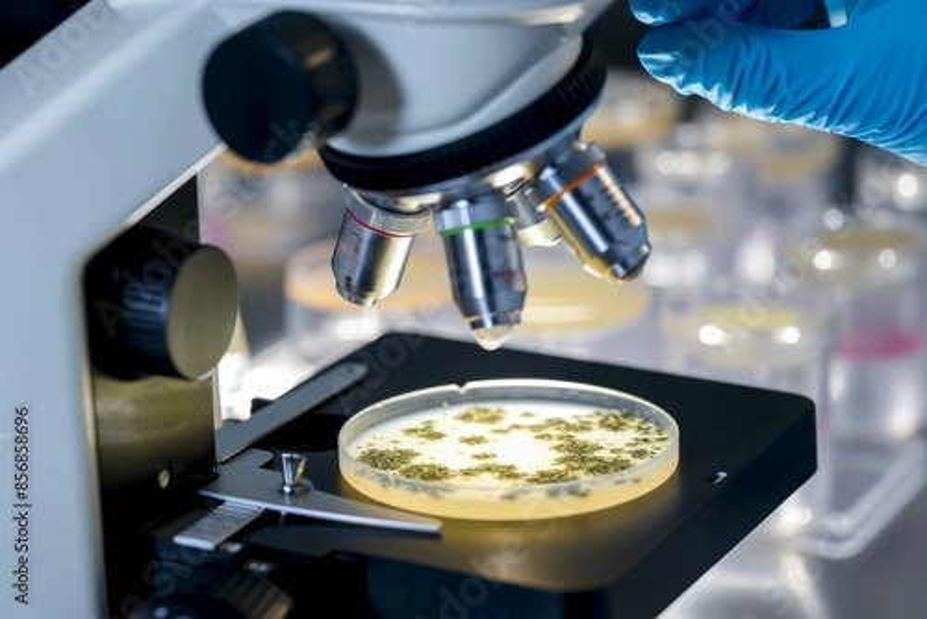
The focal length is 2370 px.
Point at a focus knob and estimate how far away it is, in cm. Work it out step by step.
Position in the image: (279, 88)
Endpoints: (212, 123), (347, 52)
Apparent size = √((347 - 212)² + (123 - 52)²) = 153 px
Real size ≈ 3.5 cm
Distance = focal length · real size / apparent size = 2370 · 3.5 / 153 = 54.2 cm
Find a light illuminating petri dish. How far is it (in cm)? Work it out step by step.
Position in the image: (508, 451)
Endpoints: (338, 451), (675, 447)
Apparent size = √((675 - 338)² + (451 - 447)²) = 337 px
Real size ≈ 9.2 cm
Distance = focal length · real size / apparent size = 2370 · 9.2 / 337 = 64.7 cm
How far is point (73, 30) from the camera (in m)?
0.583
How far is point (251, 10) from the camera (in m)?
0.565
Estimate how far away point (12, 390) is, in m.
0.581
